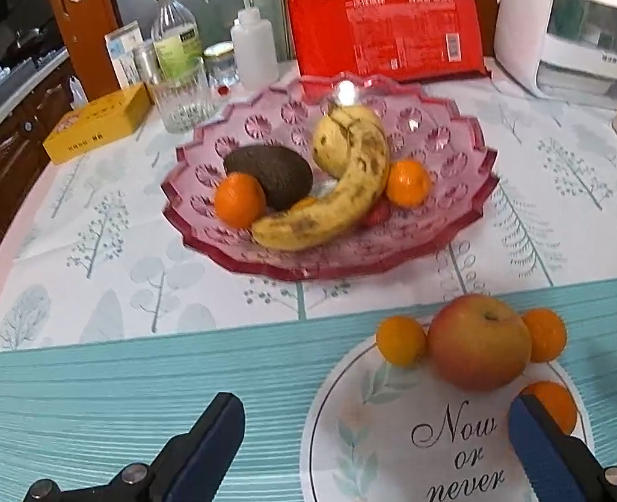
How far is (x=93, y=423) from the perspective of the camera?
240 millimetres

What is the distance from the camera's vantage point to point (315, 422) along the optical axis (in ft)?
0.730

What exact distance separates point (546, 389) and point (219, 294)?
9.96 inches

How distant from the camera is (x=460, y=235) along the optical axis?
0.303 metres

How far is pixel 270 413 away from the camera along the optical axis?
0.757 ft

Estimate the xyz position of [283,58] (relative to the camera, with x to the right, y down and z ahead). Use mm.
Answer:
(-59, -357, 623)

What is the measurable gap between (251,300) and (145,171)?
0.863ft

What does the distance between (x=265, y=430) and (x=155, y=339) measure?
12.2 cm

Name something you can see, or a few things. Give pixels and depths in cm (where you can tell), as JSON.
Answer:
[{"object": "pink glass fruit dish", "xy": [435, 229]}, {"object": "white appliance", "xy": [573, 42], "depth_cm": 35.9}, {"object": "yellow box", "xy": [98, 123], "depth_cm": 49.2}, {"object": "apple", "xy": [478, 343], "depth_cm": 18.3}, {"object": "round worktop", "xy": [74, 433], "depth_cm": 23.5}, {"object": "red package", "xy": [383, 33], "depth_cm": 42.0}]

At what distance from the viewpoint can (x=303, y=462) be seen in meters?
0.206

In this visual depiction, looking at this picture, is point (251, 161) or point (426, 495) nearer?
point (426, 495)

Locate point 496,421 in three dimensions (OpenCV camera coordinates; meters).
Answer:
(0.121, 0.111, 0.201)

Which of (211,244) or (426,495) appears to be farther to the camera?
(211,244)

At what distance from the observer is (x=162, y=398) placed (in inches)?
9.72

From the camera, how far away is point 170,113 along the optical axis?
1.514 ft

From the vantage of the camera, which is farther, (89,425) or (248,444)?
(89,425)

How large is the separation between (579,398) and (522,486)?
7.9cm

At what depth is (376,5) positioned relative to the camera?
15.68 inches
